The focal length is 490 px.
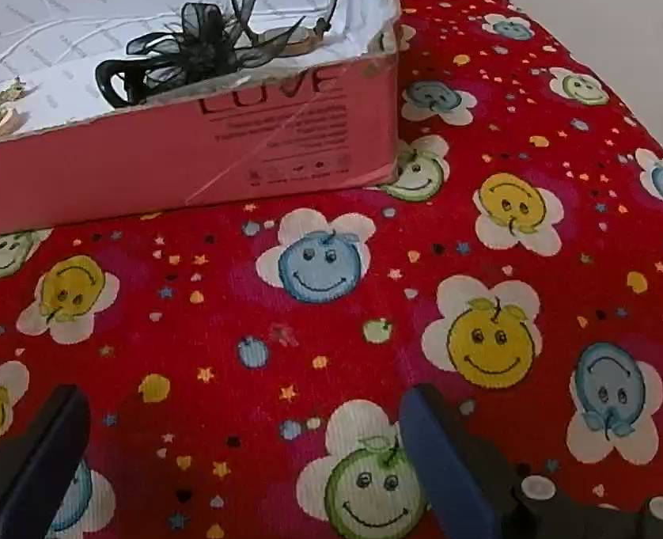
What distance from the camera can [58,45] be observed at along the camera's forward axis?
25.8 centimetres

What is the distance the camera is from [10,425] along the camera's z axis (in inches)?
4.68

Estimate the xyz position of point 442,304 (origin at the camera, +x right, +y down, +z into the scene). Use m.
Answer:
(0.034, 0.011, 0.146)

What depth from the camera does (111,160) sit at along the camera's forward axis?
14.6 cm

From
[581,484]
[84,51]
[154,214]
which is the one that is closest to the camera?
[581,484]

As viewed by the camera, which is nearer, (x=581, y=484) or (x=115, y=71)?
(x=581, y=484)

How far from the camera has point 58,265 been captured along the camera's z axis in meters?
0.159

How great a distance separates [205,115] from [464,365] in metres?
0.106

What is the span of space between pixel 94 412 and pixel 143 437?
0.060 feet

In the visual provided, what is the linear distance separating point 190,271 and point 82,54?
213 millimetres

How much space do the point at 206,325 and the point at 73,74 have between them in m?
0.212

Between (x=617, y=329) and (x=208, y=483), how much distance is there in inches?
5.09

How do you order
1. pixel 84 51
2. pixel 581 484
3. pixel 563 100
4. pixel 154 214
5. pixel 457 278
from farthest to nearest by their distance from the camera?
pixel 84 51
pixel 563 100
pixel 154 214
pixel 457 278
pixel 581 484

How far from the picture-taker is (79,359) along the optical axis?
135mm

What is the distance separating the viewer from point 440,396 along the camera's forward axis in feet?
0.353

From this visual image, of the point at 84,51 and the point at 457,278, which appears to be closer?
the point at 457,278

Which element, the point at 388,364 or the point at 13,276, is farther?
the point at 13,276

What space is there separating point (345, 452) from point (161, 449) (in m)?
0.048

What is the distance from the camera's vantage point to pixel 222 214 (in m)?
0.171

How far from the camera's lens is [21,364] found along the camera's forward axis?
0.435 feet

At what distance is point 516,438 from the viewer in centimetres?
11.8

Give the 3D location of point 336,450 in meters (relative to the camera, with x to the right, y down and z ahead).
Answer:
(0.002, 0.046, 0.119)

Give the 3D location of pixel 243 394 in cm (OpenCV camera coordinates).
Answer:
(-2.4, 3.4, 12.9)
